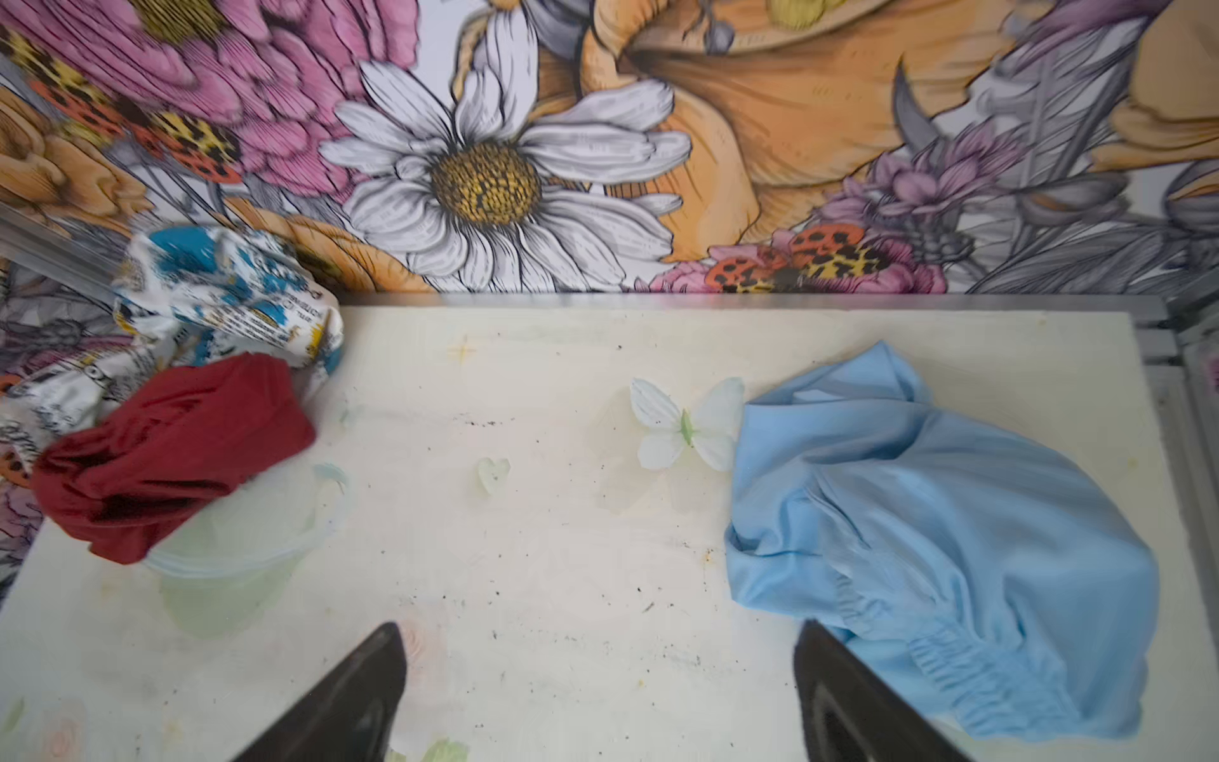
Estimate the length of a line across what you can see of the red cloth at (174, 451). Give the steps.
Actual size ≈ 12.0 cm
Opposite edges: (135, 393), (208, 502)
Apparent size = √((208 - 135)² + (502 - 393)²) = 131 px
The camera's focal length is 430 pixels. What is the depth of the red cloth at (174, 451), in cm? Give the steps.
Depth = focal length × actual size / apparent size = 430 × 12.0 / 131 = 39.4 cm
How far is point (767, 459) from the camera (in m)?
0.33
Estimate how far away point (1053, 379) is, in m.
0.33
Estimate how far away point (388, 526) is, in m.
0.42
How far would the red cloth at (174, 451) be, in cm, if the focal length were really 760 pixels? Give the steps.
Depth = focal length × actual size / apparent size = 760 × 12.0 / 131 = 69.6 cm
